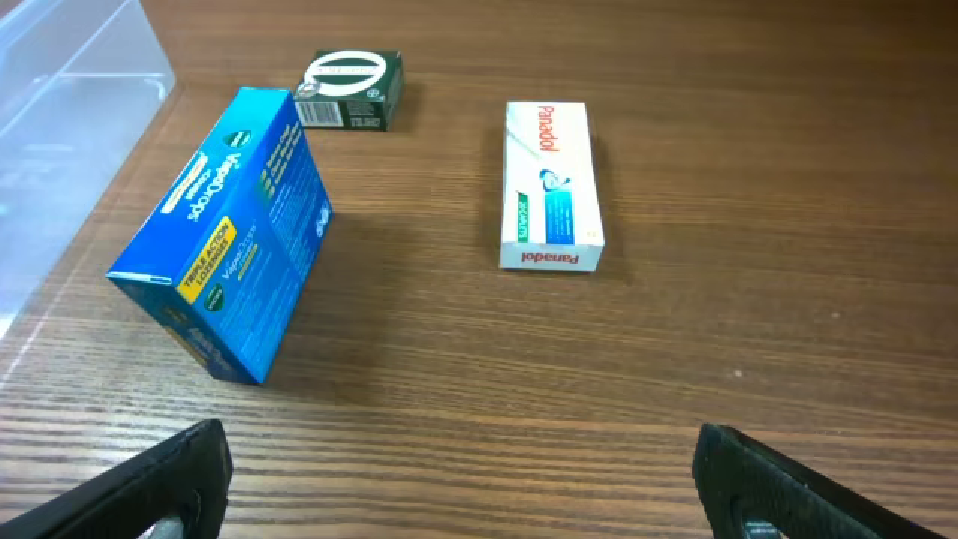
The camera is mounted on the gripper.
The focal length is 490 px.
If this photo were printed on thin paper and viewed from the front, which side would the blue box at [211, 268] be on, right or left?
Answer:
left
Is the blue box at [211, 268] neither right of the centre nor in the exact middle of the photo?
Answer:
yes
